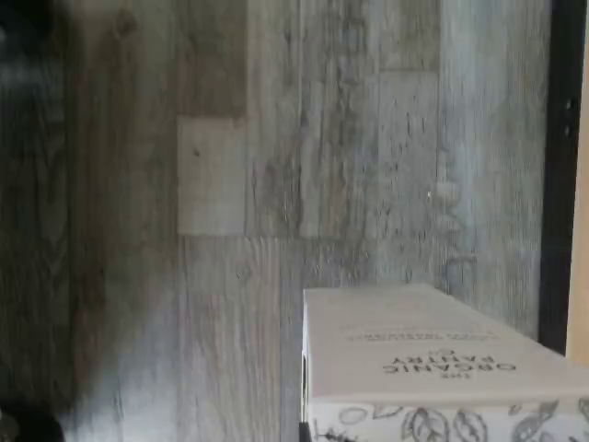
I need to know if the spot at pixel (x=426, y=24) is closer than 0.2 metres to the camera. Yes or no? no
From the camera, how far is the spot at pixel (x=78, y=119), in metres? 0.512 metres
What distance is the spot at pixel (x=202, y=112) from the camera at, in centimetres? 50.9 centimetres
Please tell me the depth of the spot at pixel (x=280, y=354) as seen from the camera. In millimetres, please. 521 millimetres
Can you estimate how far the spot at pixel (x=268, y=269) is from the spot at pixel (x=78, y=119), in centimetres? 22.2 centimetres
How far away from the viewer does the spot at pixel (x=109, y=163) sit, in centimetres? 51.4 centimetres
